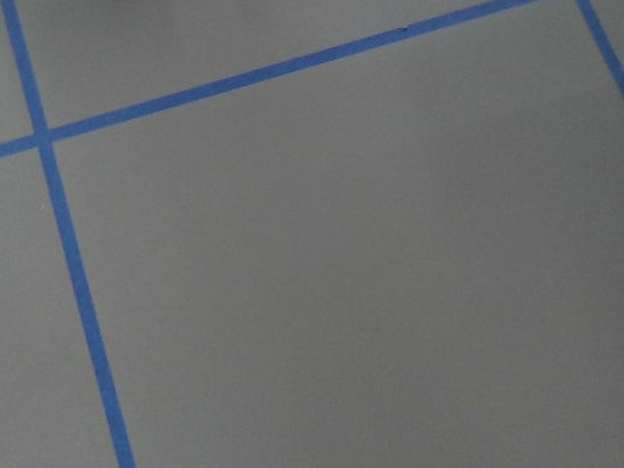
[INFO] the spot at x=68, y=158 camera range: 39cm
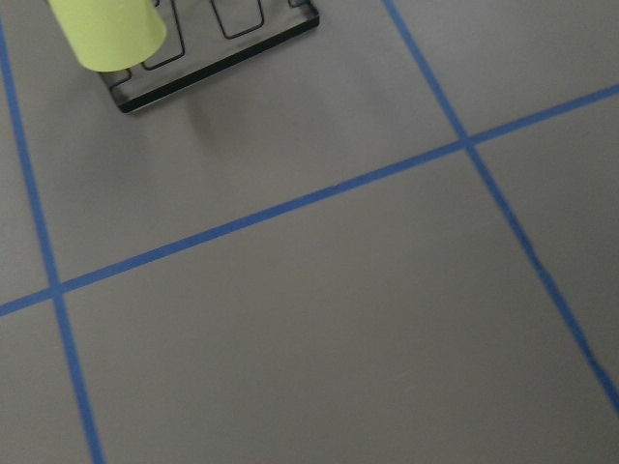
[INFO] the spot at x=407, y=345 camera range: 38cm
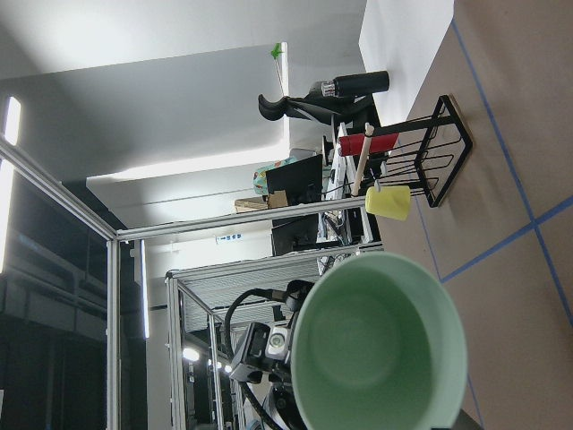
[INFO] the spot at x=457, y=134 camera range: 79cm
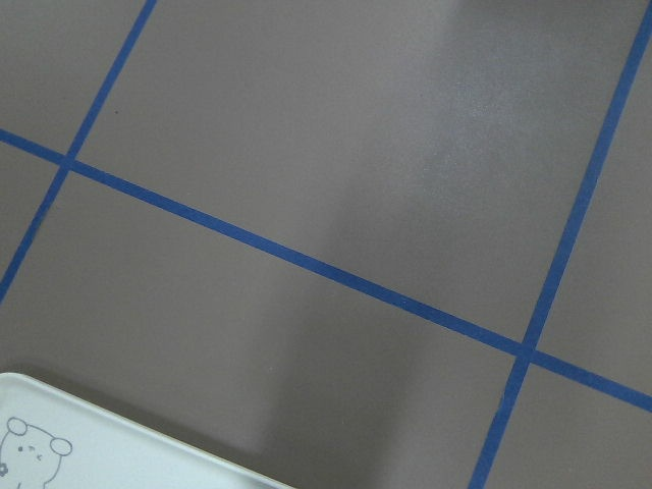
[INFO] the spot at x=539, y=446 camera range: 33cm
